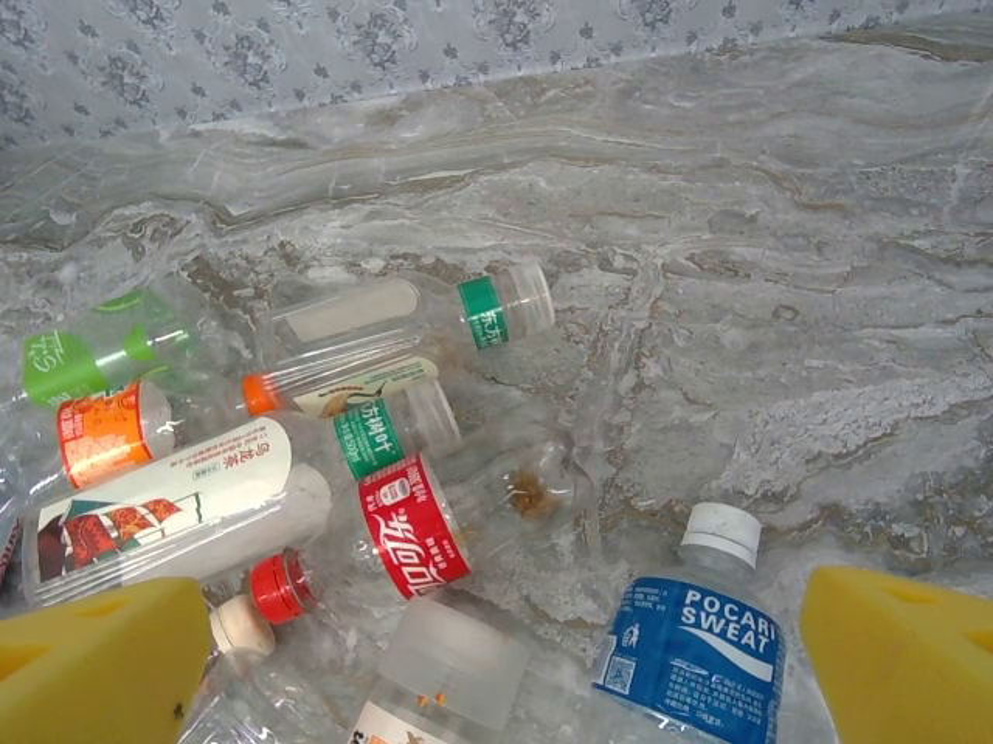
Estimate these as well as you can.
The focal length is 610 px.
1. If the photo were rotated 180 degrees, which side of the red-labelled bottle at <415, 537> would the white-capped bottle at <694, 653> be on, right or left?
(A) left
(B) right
(A) left
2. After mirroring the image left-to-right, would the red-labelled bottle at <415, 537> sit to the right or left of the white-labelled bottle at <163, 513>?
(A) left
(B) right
(A) left
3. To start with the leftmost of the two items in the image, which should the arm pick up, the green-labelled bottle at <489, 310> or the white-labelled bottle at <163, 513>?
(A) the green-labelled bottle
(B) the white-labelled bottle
(B) the white-labelled bottle
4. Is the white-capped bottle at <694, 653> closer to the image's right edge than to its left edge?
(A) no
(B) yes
(B) yes
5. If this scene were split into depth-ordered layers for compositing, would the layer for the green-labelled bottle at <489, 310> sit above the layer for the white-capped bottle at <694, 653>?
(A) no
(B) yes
(A) no
